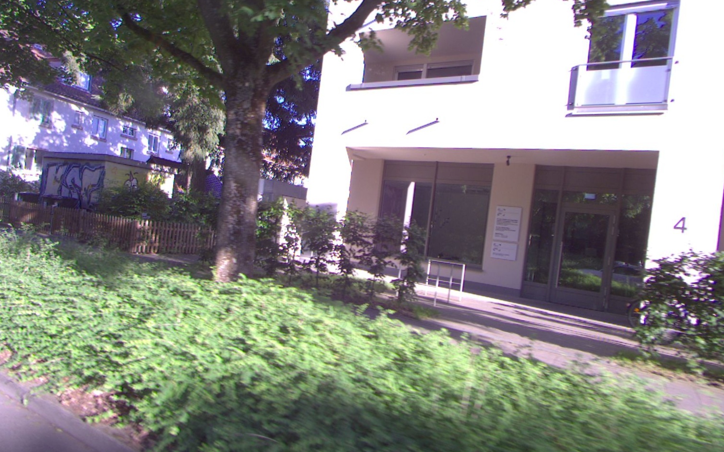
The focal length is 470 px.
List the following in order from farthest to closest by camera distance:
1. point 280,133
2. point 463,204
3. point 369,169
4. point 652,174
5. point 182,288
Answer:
point 280,133, point 463,204, point 369,169, point 652,174, point 182,288

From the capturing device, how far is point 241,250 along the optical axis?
4.66m

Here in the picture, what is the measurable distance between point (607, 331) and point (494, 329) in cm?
291

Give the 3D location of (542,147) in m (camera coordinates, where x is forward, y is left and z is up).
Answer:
(10.91, -4.13, 1.74)

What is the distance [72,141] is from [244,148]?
29.6 metres

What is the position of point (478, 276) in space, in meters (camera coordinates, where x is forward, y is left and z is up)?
(13.73, -3.38, -1.41)

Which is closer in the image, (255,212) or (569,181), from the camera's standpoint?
(255,212)

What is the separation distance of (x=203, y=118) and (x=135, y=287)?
1390 centimetres

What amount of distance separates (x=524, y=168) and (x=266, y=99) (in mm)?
10044

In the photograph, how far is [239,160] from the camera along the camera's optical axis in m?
4.66

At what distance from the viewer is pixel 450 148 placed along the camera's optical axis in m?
12.0

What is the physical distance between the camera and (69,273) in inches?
208

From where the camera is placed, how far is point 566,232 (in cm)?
1275

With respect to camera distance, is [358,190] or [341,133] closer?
[341,133]

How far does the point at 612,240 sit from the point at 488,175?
3.70 meters

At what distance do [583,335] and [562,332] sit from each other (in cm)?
40

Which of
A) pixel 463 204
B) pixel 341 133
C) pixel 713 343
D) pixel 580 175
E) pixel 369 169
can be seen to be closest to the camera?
pixel 713 343

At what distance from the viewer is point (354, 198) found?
634 inches

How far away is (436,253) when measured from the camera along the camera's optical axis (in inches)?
705

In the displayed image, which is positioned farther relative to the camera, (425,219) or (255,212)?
(425,219)

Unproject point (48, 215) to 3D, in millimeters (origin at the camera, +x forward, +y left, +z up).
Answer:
(13647, 9171, 278)

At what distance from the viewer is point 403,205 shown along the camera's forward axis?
17.6 metres

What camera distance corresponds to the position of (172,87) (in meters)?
5.60
